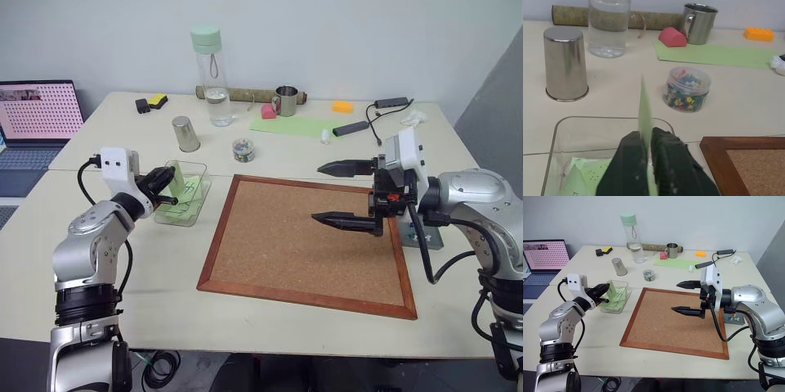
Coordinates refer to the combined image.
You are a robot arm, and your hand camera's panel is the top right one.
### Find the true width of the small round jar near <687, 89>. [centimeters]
The span of the small round jar near <687, 89> from edge to edge is 5.9 cm.

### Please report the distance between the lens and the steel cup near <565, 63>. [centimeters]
The estimated depth of the steel cup near <565, 63> from the camera is 27.7 cm.

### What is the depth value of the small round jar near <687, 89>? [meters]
The distance from the camera to the small round jar near <687, 89> is 0.298 m.

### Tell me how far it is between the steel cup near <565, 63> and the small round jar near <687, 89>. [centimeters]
Measured in 3D, the distance from the steel cup near <565, 63> to the small round jar near <687, 89> is 16.4 cm.

